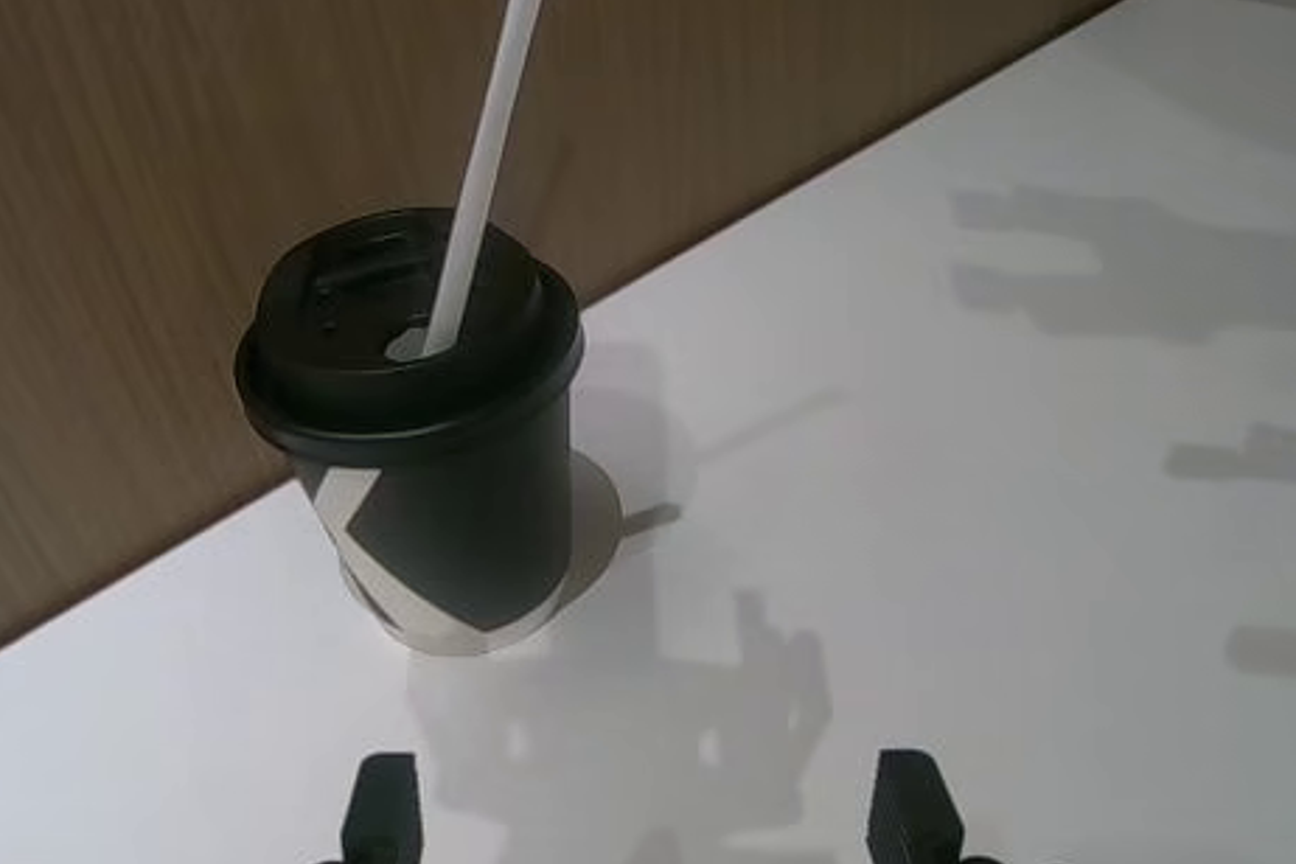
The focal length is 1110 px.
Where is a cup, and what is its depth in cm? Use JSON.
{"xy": [430, 464], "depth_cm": 26.4}
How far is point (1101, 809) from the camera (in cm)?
27.7
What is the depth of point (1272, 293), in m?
0.431
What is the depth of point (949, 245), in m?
0.471
